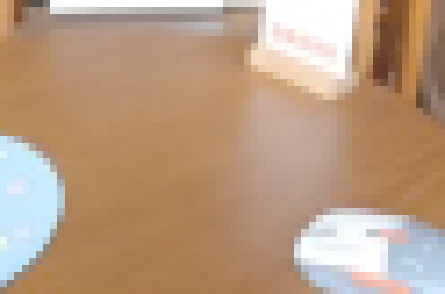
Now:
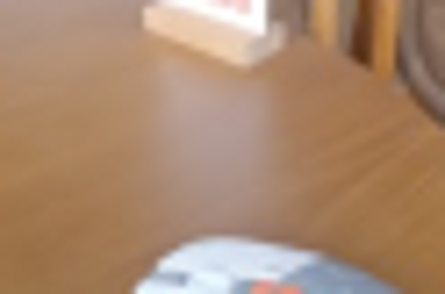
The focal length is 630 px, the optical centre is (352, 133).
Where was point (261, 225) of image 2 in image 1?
[362, 207]
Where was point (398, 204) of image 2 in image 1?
out of view
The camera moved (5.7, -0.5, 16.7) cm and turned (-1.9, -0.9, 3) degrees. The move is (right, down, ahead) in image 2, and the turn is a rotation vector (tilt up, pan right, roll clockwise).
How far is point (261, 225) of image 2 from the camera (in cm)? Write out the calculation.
Match in image 1: (362, 207)
Lens distortion: small
With the camera's turn undone = (362, 207) rotated by (1.9, 0.9, -3) degrees = (375, 185)
Shift in x = 375 - 261 = 114 px
Pixels from centre = 375 - 352 = 23 px
Depth = (focal length * move right - pixels from centre * move ahead) / shift = (630 * 5.7 - 23 * 16.7) / 114 = (3591 - 384.1) / 114 = 3206.9 / 114 = 28.1 cm
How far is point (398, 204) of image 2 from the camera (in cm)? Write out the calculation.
Match in image 1: out of view, so can't triangulate
Depth: about 30.5 cm
